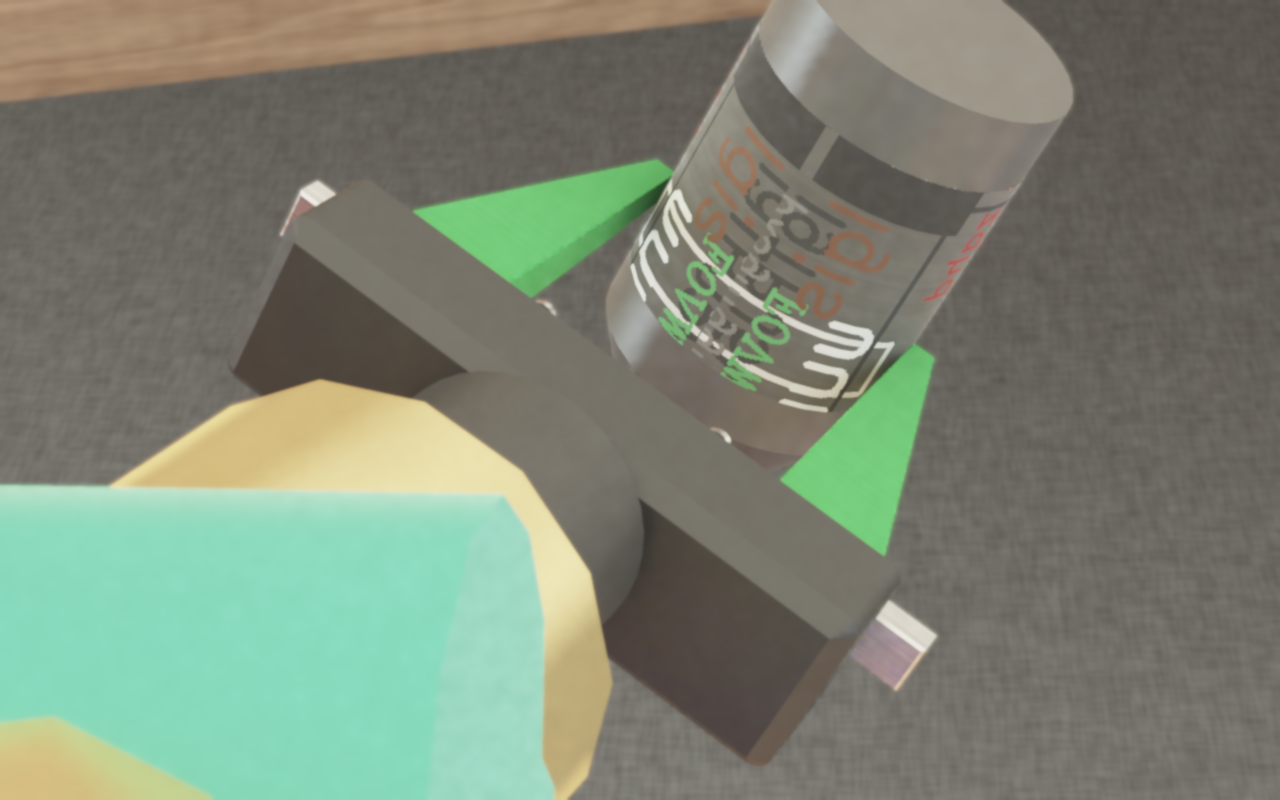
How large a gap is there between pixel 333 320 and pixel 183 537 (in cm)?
11.9

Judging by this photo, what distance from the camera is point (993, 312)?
8.640 feet

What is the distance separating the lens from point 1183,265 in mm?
2687

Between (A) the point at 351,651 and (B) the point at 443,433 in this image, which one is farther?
(B) the point at 443,433

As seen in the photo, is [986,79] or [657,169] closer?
[986,79]

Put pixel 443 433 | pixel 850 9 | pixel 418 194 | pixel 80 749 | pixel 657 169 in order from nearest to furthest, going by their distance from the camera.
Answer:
pixel 80 749
pixel 443 433
pixel 850 9
pixel 657 169
pixel 418 194

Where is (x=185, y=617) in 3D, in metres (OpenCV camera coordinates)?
(-0.046, 0.022, 0.255)

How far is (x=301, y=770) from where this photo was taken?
0.796 feet

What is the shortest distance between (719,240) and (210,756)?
21.5 cm

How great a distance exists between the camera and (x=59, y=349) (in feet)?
8.764

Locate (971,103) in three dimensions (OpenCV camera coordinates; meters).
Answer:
(0.055, -0.049, 0.420)

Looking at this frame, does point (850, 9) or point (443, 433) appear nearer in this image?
point (443, 433)

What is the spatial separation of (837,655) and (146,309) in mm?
2427

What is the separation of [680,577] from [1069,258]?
2388mm

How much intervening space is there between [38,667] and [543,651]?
8.0 centimetres

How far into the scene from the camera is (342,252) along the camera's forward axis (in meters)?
0.379

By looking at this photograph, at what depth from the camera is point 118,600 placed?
258mm

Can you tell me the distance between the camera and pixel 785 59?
16.89 inches

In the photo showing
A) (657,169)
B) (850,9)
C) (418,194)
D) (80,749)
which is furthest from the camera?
(418,194)

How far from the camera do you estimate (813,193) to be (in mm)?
430

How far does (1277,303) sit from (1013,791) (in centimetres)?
78.0

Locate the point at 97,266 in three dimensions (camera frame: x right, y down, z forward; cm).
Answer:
(-59.9, -14.7, 280.3)

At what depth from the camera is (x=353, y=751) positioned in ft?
0.798
